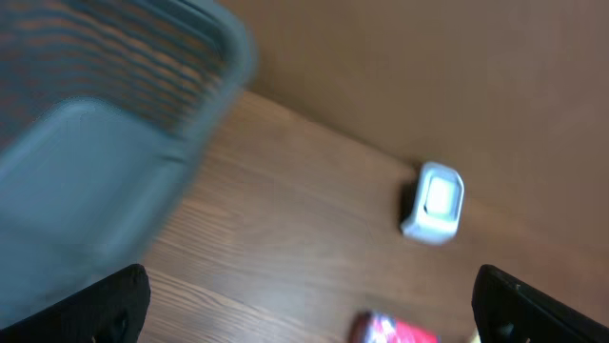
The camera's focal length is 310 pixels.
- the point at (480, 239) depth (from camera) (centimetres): 66.3
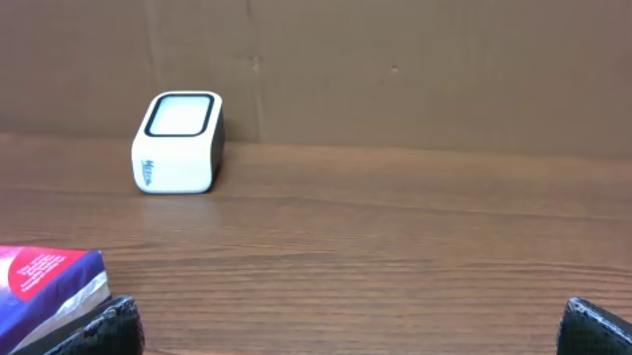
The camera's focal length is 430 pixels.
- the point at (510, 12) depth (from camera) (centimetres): 52.2
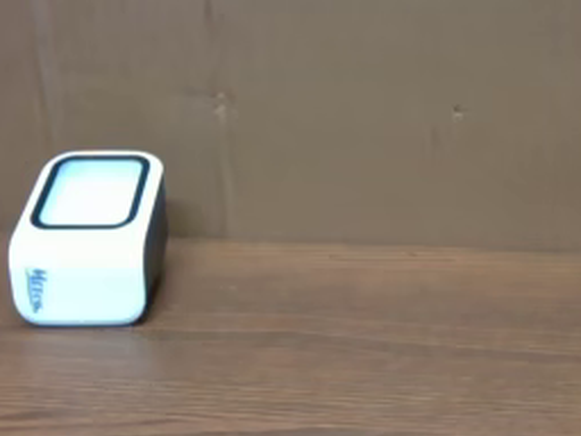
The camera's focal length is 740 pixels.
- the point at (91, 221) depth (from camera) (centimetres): 51.9
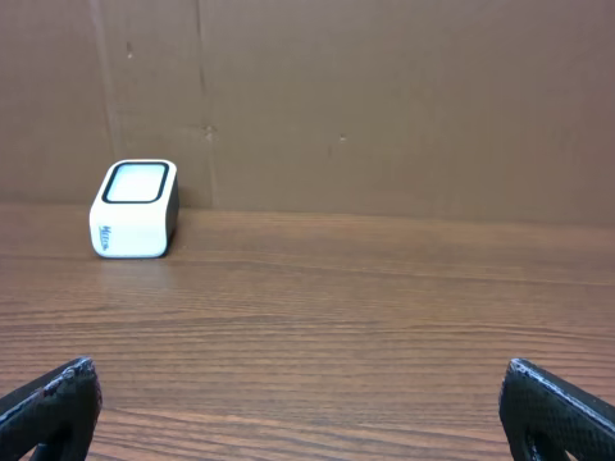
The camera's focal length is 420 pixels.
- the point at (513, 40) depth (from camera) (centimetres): 52.4
